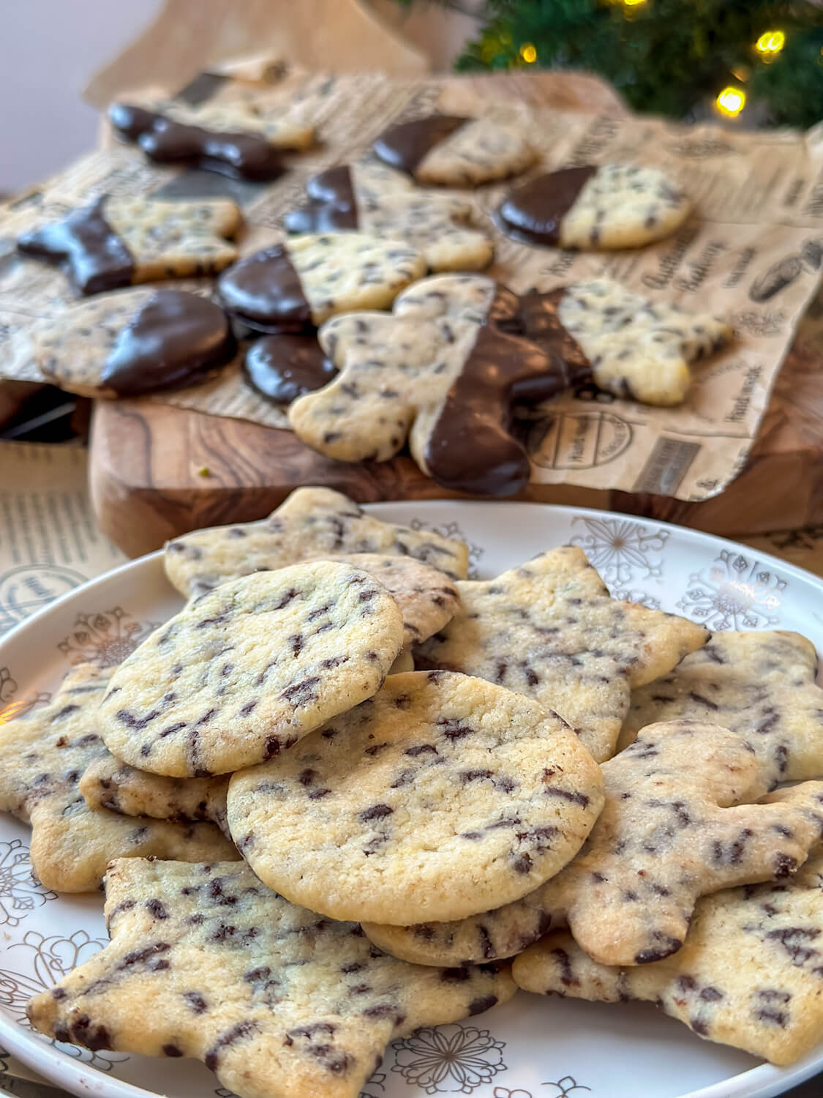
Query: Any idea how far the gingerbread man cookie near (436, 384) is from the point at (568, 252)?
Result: about 9.4cm
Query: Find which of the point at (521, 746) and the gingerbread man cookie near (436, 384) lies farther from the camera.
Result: the gingerbread man cookie near (436, 384)
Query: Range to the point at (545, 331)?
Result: about 40.1cm
